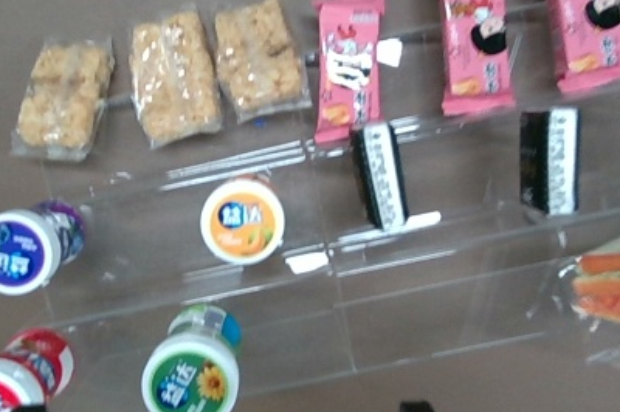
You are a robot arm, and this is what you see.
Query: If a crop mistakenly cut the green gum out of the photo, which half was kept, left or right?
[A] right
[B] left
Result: [A]
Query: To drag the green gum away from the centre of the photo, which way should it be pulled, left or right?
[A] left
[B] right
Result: [A]
